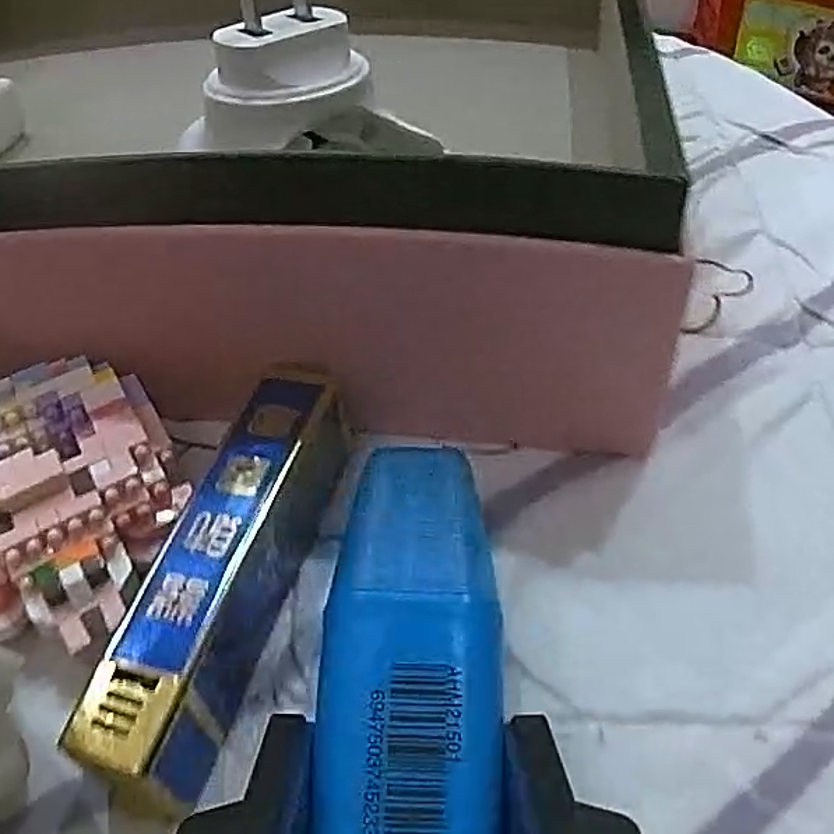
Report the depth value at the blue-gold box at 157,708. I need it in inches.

4.5 in

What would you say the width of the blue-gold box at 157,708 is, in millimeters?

21 mm

